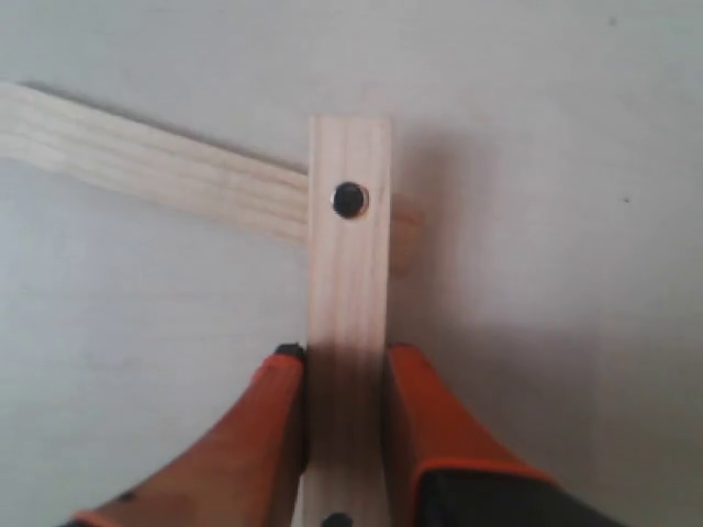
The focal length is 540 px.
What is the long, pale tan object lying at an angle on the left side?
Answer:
It is a flat wooden stick.
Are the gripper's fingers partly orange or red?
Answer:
Yes, they are.
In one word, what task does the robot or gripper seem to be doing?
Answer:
Assembly
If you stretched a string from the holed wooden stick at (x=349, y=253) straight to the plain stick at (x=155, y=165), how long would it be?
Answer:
5.6 cm.
